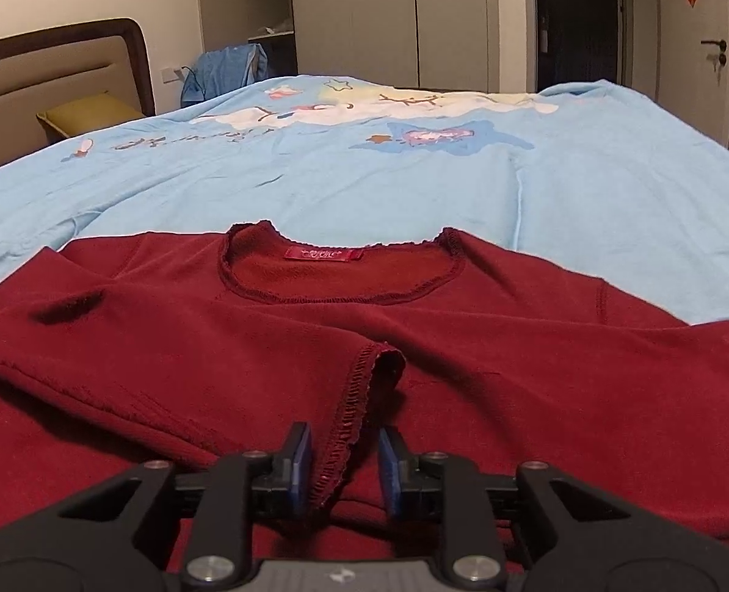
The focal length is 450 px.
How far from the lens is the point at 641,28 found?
9.144 ft

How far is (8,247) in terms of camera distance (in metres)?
0.400

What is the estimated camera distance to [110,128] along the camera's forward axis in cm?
104.4

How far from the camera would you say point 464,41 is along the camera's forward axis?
240.7 centimetres

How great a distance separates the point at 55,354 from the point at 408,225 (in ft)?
0.940

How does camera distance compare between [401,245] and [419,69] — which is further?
[419,69]

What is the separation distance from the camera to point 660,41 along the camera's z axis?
1963 mm

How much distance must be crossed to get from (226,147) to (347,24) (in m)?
2.369

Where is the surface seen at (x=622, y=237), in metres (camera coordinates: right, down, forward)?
(0.219, -0.052, 0.338)

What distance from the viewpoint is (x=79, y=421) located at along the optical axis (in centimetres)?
19.0

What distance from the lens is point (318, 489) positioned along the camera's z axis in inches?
5.30

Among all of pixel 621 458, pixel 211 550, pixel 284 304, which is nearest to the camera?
pixel 211 550

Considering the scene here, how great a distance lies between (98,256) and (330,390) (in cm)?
26.4

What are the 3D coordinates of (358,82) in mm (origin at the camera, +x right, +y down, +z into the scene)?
(-16, -803, 1565)

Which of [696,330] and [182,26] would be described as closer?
[696,330]

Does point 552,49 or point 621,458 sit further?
point 552,49

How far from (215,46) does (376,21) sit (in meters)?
1.113

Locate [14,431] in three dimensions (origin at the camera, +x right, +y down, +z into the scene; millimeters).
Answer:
(-187, 70, 180)

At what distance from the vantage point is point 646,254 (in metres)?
0.310

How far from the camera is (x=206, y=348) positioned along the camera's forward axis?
0.218 m

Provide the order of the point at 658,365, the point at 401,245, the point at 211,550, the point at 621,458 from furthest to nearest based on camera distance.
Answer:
the point at 401,245, the point at 658,365, the point at 621,458, the point at 211,550

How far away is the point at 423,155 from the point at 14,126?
174.4 cm

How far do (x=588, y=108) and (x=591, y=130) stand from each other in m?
0.298
